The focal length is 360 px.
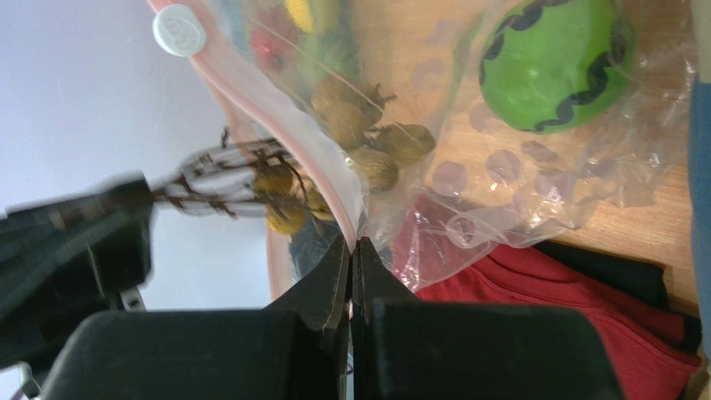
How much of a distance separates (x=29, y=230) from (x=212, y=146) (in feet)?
2.351

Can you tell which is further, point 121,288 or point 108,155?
point 108,155

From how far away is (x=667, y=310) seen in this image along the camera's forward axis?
248mm

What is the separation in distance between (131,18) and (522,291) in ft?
2.590

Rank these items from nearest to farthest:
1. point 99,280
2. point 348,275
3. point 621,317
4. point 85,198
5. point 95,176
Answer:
1. point 348,275
2. point 85,198
3. point 99,280
4. point 621,317
5. point 95,176

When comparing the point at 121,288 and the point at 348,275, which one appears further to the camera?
the point at 121,288

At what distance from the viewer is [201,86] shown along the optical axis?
77.7 cm

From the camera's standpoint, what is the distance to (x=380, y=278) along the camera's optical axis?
0.313ft

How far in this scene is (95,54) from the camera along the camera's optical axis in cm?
66.0

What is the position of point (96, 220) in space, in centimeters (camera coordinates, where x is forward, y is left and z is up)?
(15.8, 11.3, -1.0)

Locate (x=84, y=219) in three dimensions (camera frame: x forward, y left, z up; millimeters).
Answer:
(156, 117, -9)

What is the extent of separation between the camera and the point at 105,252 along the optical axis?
0.603 feet

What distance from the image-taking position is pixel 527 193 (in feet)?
0.707

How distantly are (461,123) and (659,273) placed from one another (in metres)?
0.178

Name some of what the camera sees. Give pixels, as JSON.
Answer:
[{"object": "green apple", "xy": [557, 63]}]

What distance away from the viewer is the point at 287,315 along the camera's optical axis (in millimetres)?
36

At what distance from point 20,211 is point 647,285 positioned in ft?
1.226

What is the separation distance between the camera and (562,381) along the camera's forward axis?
0.029 m
